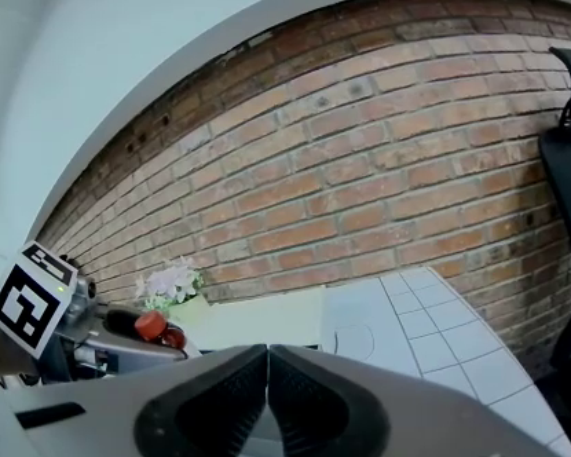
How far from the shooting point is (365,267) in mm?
509

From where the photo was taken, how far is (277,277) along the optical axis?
57.1cm

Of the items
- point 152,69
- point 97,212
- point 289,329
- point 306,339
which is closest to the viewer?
point 306,339

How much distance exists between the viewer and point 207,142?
1.815 ft

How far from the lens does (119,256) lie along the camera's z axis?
2.436 ft

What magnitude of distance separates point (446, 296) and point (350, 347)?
0.207 meters

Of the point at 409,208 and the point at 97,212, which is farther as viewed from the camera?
the point at 97,212

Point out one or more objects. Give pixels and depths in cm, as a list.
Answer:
- bottle [149, 326]: 17.4 cm

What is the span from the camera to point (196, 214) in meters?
0.601

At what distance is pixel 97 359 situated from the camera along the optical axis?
0.385 feet

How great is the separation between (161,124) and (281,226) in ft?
1.689

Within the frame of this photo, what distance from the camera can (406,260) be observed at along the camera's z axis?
481 mm

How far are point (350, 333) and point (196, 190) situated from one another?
1.799ft

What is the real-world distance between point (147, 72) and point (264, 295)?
0.699 m

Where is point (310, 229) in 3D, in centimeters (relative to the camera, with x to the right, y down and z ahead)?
(6.3, 0.1, 52.7)

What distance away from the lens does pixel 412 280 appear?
16.97 inches

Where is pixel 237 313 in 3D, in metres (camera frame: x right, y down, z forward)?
(-0.089, 0.159, 0.364)

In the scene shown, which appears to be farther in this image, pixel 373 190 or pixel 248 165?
pixel 248 165
